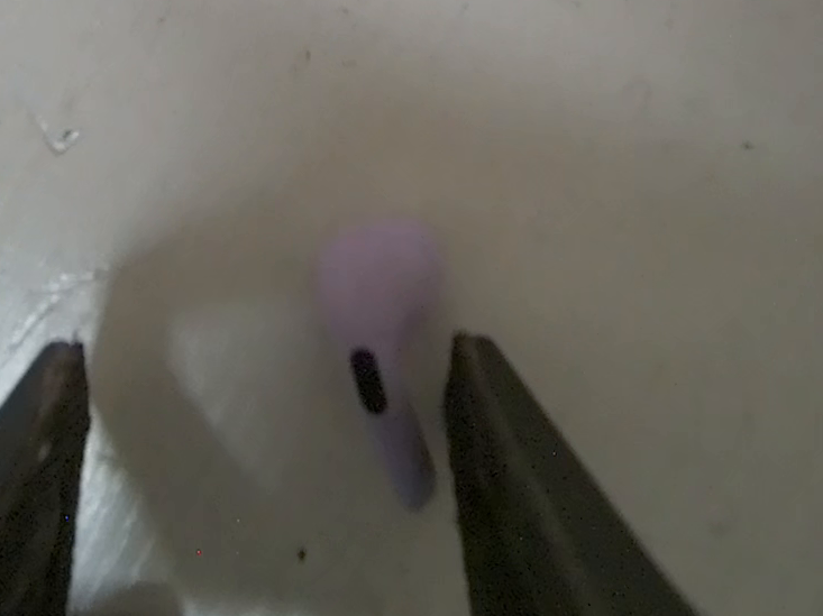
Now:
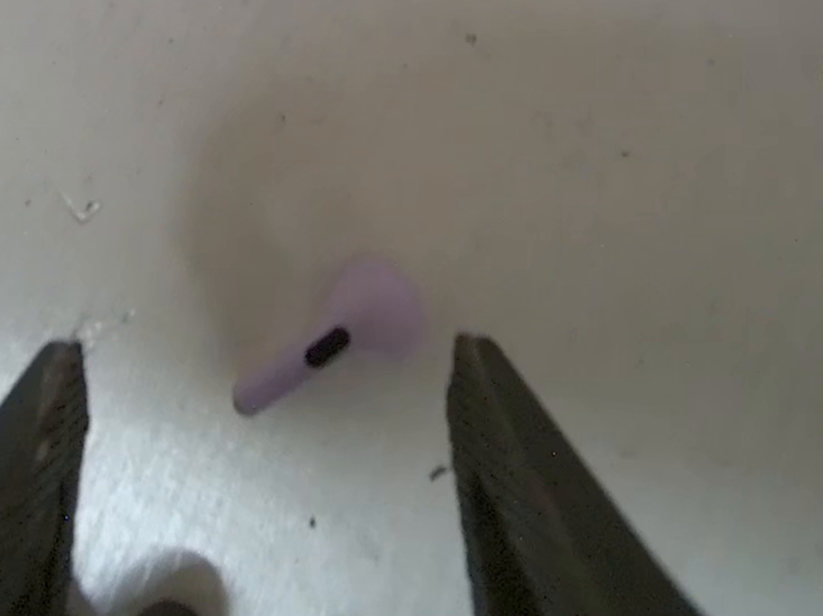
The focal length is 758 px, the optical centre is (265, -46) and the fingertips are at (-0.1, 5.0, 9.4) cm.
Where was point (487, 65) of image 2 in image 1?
[570, 15]
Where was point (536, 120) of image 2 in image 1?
[626, 90]
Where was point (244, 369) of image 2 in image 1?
[237, 356]
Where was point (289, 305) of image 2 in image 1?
[293, 282]
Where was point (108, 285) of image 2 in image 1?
[80, 230]
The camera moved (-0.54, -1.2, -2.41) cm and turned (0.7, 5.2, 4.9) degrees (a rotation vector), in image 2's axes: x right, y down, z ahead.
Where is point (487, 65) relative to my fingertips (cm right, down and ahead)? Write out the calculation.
Same point in image 1: (570, 15)
Lens distortion: small
Without the rotation = (570, 15) rotated by (-0.7, -5.2, -4.9) degrees = (497, 0)
Parallax in y = 0 − 65 = -65 px
Pixels from centre = 0 − (-46) = 46 px
Depth = (focal length × move down − pixels from centre × move ahead) ÷ parallax = (758 × (-1.2) − 46 × (-2.41)) ÷ (-65) = (-909.6 − (-110.86)) ÷ (-65) = -798.74 ÷ (-65) = 12.3 cm
Right of the camera = (x − centre x) × depth ÷ focal length = (487 − 265) × 12.3 ÷ 758 = 3.6 cm
Down from the camera = (y − centre y) × depth ÷ focal length = (65 − (-46)) × 12.3 ÷ 758 = 1.8 cm
Offset = (right, down, depth) − fingertips = (3.6, 1.8, 12.3) − (-0.1, 5.0, 9.4) = (3.7, -3.2, 2.9) cm
Between the fingers? no
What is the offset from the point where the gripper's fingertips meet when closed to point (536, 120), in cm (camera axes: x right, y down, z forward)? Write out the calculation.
Same point in image 1: (626, 90)
Lens distortion: small
Without the rotation = (626, 90) rotated by (-0.7, -5.2, -4.9) degrees = (556, 67)
Parallax in y = 67 − 120 = -53 px
Pixels from centre = 67 − (-46) = 113 px
Depth = (focal length × move down − pixels from centre × move ahead) ÷ parallax = (758 × (-1.2) − 113 × (-2.41)) ÷ (-53) = (-909.6 − (-272.33)) ÷ (-53) = -637.27 ÷ (-53) = 12.0 cm
Right of the camera = (x − centre x) × depth ÷ focal length = (536 − 265) × 12.0 ÷ 758 = 4.3 cm
Down from the camera = (y − centre y) × depth ÷ focal length = (120 − (-46)) × 12.0 ÷ 758 = 2.6 cm
Offset = (right, down, depth) − fingertips = (4.3, 2.6, 12.0) − (-0.1, 5.0, 9.4) = (4.4, -2.4, 2.6) cm
Between the fingers? no
